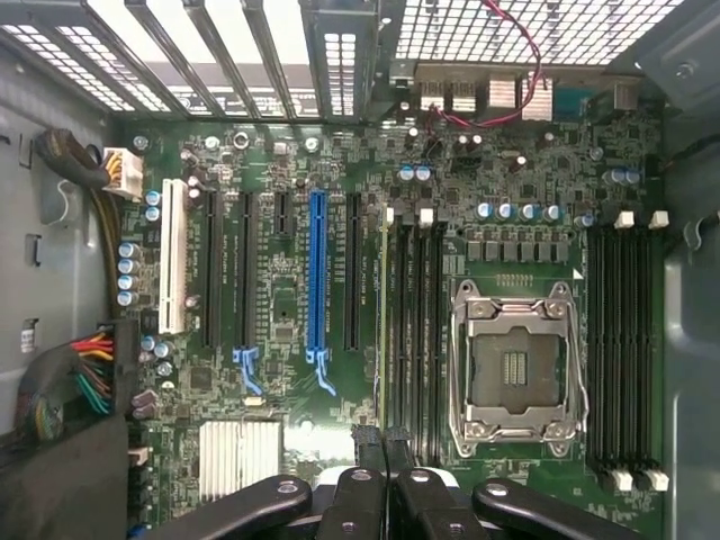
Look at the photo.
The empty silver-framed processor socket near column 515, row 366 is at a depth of 26.2 centimetres.
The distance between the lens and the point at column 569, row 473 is 26.4 centimetres.
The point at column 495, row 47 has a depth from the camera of 21.7 centimetres.
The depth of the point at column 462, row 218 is 26.7 centimetres.
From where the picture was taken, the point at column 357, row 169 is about 26.6 centimetres away.
